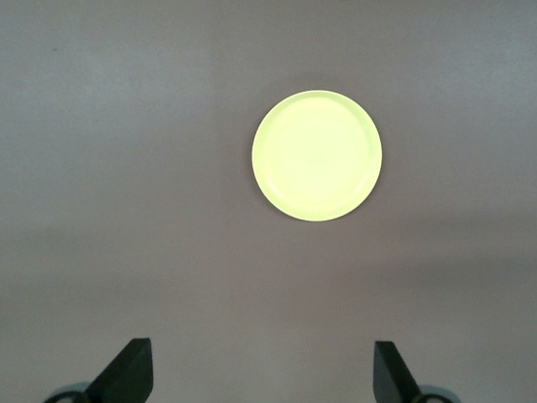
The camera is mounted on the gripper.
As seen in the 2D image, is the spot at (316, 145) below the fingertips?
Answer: no
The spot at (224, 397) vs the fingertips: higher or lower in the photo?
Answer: lower
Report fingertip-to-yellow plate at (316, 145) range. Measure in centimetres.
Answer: about 41.1 centimeters
